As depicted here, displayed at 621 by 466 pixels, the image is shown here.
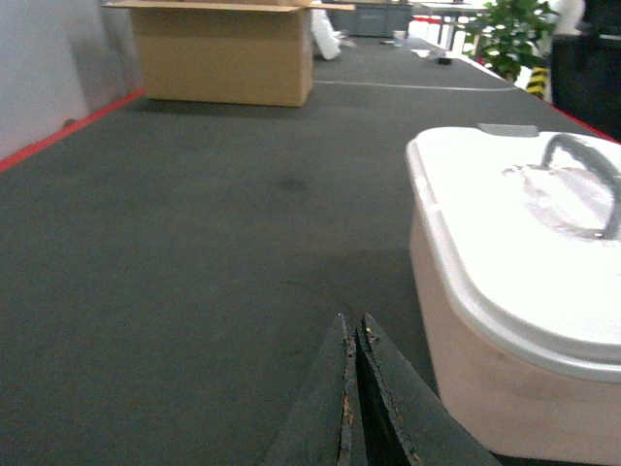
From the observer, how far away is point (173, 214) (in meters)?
0.592

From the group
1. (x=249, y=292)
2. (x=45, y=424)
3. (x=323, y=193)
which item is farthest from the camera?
(x=323, y=193)

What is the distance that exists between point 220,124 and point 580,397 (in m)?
0.914

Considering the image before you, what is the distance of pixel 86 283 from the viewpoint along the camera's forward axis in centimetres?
45.1

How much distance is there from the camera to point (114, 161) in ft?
2.492

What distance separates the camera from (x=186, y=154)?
2.598ft

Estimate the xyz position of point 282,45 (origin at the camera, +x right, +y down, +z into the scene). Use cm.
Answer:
(-9.4, -50.9, 100.8)

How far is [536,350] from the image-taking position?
19.3cm

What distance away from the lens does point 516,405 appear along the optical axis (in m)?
0.237

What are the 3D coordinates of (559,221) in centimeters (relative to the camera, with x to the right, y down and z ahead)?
(17.5, -1.4, 28.1)

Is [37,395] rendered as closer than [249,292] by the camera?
Yes

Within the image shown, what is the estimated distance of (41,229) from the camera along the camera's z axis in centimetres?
54.7

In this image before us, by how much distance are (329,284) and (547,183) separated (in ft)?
0.804

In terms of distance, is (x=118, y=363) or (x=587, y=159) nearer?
(x=587, y=159)

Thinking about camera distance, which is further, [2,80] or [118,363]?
[2,80]

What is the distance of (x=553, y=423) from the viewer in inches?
9.52

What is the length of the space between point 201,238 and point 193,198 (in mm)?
127

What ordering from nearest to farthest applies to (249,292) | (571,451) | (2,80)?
(571,451)
(249,292)
(2,80)

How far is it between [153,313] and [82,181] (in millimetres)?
402

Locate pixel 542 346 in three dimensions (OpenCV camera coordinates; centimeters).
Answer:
(11.2, 5.3, 19.4)

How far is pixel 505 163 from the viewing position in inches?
14.57

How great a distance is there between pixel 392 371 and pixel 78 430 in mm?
335

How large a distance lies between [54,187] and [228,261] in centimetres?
39.0
